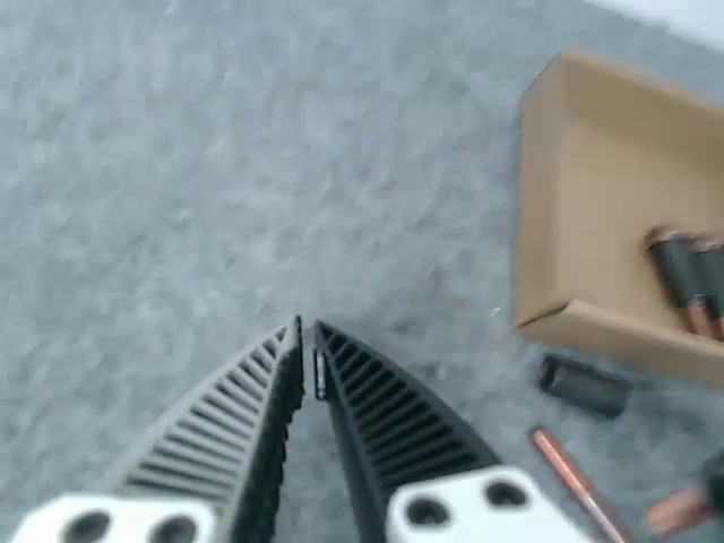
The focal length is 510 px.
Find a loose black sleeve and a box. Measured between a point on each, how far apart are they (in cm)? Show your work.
Loose black sleeve: at (583, 386), depth ~ 21.1 cm
Box: at (554, 226), depth ~ 21.6 cm
Gap across the image ~ 6.7 cm
Depth gap = 21.6 - 21.1 = 0.5 cm
Distance = sqrt(gap across the image**2 + depth gap**2) = sqrt(6.7**2 + 0.5**2) = 6.7 cm
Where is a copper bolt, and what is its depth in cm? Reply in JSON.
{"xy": [571, 476], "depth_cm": 20.0}
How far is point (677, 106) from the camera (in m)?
0.279
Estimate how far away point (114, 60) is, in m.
0.247
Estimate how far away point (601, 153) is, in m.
0.298
